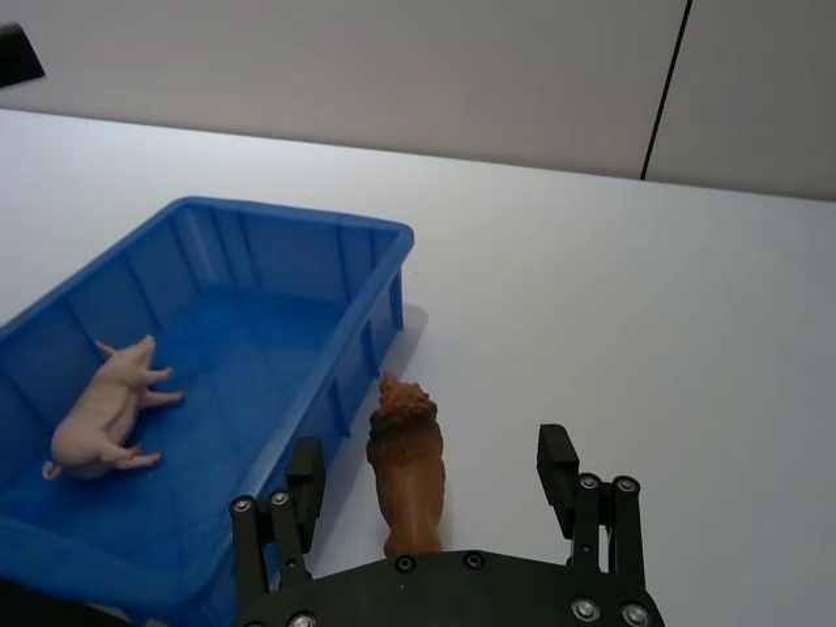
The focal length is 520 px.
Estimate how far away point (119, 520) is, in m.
0.254
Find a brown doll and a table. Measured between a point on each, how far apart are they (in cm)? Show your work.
Brown doll: at (408, 457), depth ≈ 21.6 cm
Table: at (627, 301), depth ≈ 38.5 cm
Difference across the image ≈ 17.7 cm
Depth difference = 38.5 − 21.6 = 16.9 cm
Distance = √(difference across the image² + depth difference²) = √(17.7² + 16.9²) = 24.5 cm
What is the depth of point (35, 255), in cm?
45.5
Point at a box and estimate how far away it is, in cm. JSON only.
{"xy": [382, 237], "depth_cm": 32.9}
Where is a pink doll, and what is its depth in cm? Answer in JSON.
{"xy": [110, 405], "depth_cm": 27.1}
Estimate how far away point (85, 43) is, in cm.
62.2
